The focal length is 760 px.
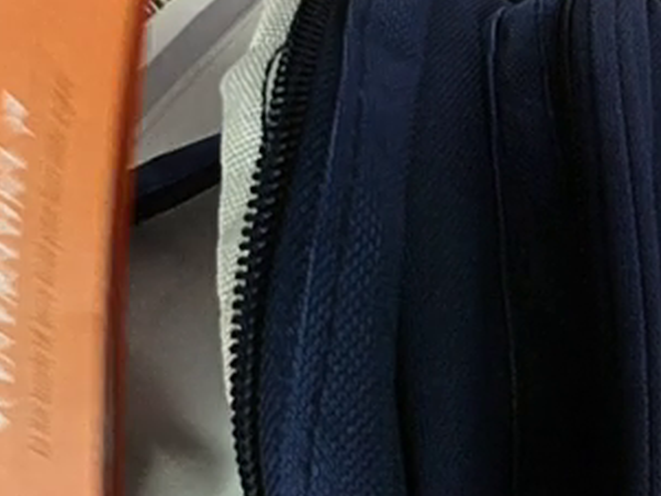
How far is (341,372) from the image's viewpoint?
0.271ft

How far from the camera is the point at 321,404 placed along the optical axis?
0.267 ft

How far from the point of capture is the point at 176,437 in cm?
32.2

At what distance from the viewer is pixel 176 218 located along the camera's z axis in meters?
0.355

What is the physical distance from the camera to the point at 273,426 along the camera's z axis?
8.1cm

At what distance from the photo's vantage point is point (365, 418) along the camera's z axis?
81 millimetres

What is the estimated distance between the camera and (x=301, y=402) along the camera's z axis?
8.1 centimetres

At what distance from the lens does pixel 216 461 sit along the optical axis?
0.318m

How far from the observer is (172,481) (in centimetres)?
31.6

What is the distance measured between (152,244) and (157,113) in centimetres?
6.9

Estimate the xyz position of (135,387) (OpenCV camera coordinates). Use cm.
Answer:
(-8.8, 6.1, 32.9)

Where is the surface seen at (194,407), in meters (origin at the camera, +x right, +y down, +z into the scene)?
(-0.061, 0.069, 0.327)

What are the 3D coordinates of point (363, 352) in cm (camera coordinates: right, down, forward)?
(0.4, 1.2, 8.4)
